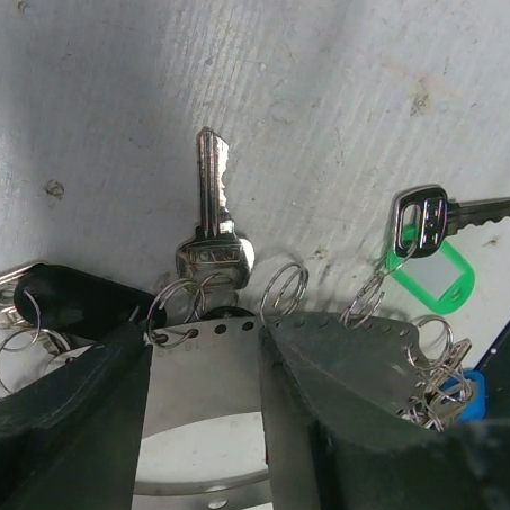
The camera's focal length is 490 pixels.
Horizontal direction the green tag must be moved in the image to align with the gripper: left.
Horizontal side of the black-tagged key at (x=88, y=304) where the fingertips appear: right
